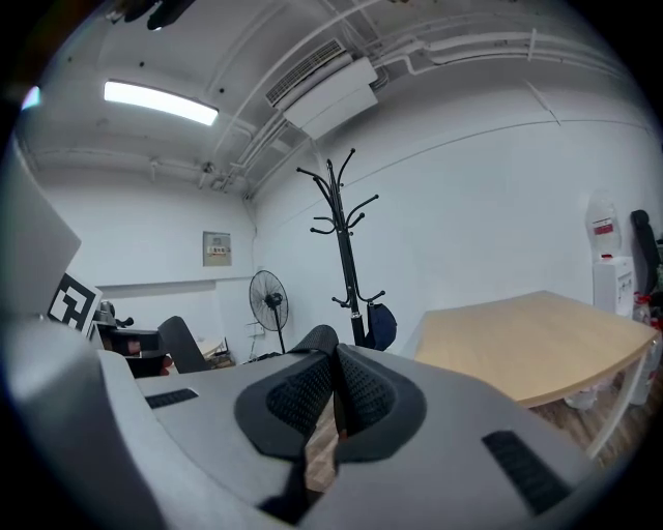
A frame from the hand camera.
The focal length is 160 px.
The surface at (218, 364) — depth in centimeters? Number only.
Answer:
195
Based on this photo, what's the distance between the surface at (196, 195) and the surface at (283, 192) in centimeters? Number only.
Answer:
170
Say whether the dark blue bag at (380, 323) is located less than 50cm from the camera that shot this.
Answer:
no
Is the gap between the camera and the surface at (196, 195) smaller than 490cm?
Answer:
yes
I'd like the distance from the camera to the surface at (283, 192). Give it in centimeters. Number only.
Answer:
246
am i right that the surface at (299, 222) is further from camera than the surface at (234, 187)
Answer:
no
Checking: how far is the surface at (277, 238) from my camera right now in centimeters? Number only.
Answer:
256
